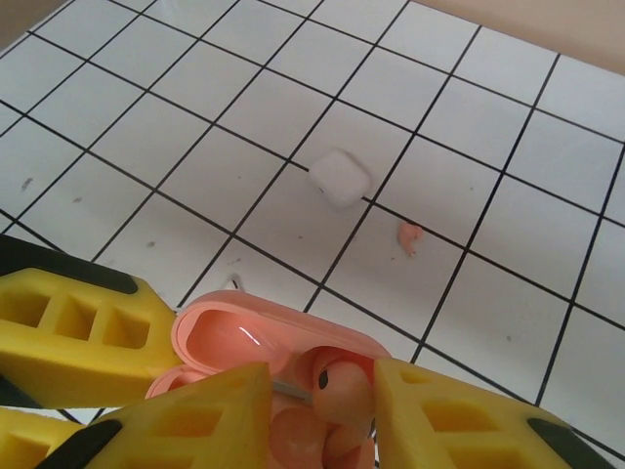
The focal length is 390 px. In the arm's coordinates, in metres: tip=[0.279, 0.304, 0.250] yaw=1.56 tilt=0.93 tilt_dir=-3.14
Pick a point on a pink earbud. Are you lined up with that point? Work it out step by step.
Pink earbud: at (341, 389)
Going straight down, the gripper lands at: (320, 381)
Gap right in the image ≈ 0.005 m
Gap up in the image ≈ -0.002 m
Image right, in the arm's axes = (cos(yaw), sin(yaw)) = (cos(1.56), sin(1.56)) = (0.011, 1.000)
Image up, in the arm's axes = (-sin(yaw), cos(yaw)) = (-1.000, 0.011)
Move = gap right × image right + gap up × image up = 0.005 × (0.011, 1.000) + (-0.002) × (-1.000, 0.011) = (0.002, 0.005) m
Target = tip + move = (0.279, 0.304) + (0.002, 0.005) = (0.281, 0.309) m
Length of the move = √(0.002² + 0.005²) = 0.005 m
Lined up (within 0.02 m)? 0.005 < 0.02, so yes
